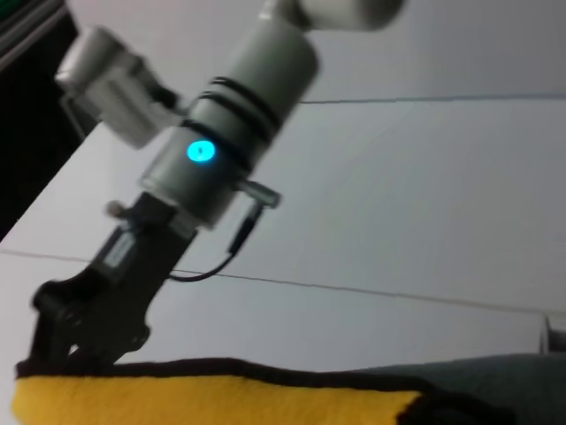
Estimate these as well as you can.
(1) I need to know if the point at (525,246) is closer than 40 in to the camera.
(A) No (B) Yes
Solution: (B)
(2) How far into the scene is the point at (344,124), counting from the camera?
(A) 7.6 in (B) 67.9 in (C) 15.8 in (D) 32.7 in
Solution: (D)
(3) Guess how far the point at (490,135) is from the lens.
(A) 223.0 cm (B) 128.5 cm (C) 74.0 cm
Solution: (C)
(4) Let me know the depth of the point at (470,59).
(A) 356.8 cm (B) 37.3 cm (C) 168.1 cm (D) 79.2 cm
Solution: (D)
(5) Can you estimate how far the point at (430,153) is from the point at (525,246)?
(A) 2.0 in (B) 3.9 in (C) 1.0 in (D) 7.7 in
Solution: (D)
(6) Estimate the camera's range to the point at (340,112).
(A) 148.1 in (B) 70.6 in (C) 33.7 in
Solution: (C)
